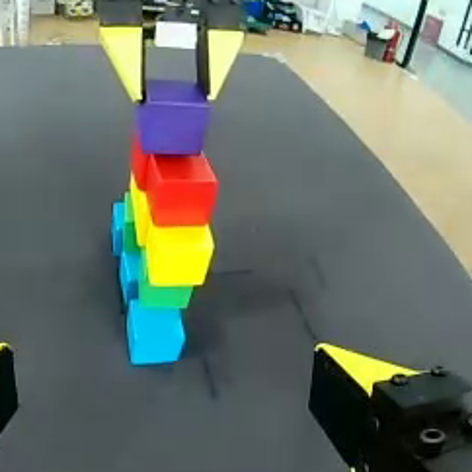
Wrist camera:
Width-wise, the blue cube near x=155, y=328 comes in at 33 millimetres.
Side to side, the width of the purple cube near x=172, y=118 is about 33 millimetres.
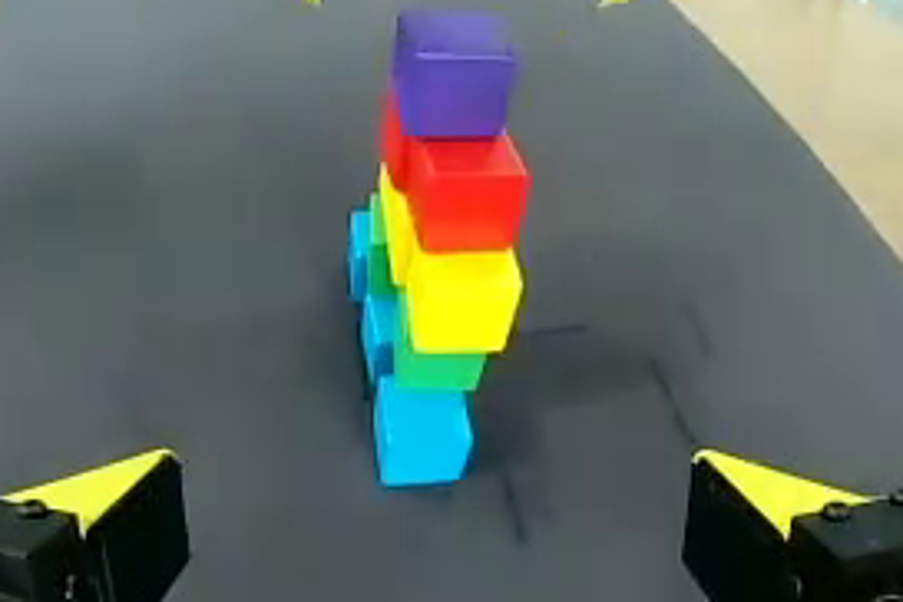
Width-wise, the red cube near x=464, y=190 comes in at 35 millimetres.
